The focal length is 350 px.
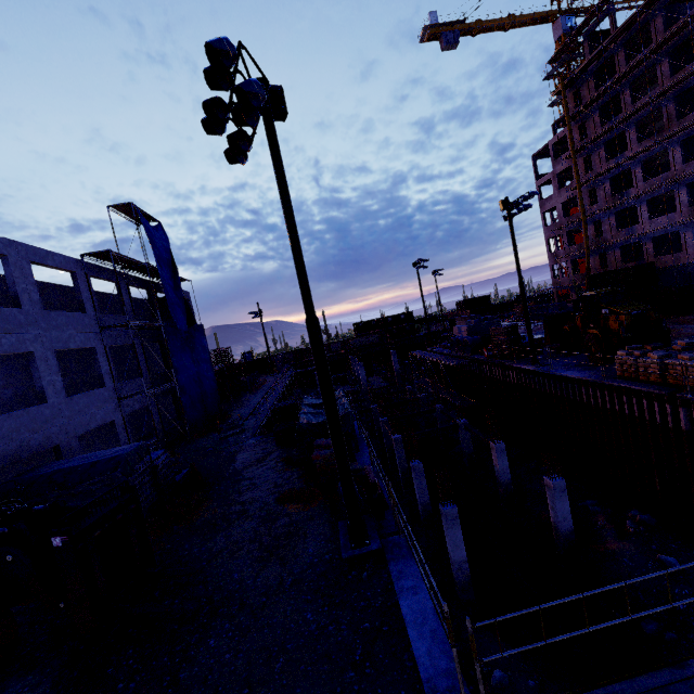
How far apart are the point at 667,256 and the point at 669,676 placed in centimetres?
4486

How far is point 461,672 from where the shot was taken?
5.21 m

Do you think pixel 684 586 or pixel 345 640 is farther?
pixel 684 586

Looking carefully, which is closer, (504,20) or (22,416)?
(22,416)

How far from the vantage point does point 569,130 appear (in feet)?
137

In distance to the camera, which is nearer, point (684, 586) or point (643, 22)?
point (684, 586)

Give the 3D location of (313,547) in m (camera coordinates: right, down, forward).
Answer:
(-0.84, 5.09, 8.84)

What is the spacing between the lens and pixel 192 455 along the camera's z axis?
19.6m

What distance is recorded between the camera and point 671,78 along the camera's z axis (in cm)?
3222

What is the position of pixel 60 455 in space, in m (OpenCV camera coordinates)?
(-12.14, 4.61, 14.69)

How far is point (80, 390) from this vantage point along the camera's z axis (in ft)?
73.1

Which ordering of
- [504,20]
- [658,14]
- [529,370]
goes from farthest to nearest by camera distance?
[504,20]
[658,14]
[529,370]

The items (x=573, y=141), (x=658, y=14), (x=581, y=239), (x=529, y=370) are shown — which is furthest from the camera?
(x=581, y=239)

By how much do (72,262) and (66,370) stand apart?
7.44 metres

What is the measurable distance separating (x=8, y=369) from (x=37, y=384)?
5.23 metres

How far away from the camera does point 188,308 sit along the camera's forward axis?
88.1ft

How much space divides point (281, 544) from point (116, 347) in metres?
24.6

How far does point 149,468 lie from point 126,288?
47.2 ft

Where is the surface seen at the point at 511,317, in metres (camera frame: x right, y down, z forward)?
(29.35, -5.33, 62.00)

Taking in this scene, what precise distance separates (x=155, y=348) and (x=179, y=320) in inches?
439

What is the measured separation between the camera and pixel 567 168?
159 ft

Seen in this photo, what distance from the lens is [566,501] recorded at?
15.4 metres

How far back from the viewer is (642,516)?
15.2 metres
